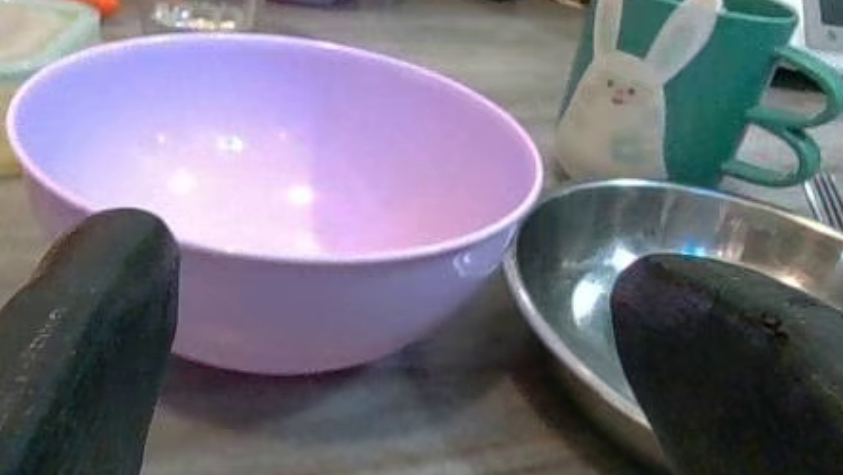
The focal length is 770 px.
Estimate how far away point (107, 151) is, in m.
0.225
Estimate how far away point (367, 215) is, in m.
0.256
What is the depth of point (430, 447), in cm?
19.9
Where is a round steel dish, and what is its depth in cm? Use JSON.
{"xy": [578, 265], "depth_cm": 25.4}
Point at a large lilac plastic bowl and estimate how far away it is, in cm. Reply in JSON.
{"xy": [283, 190], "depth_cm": 26.2}
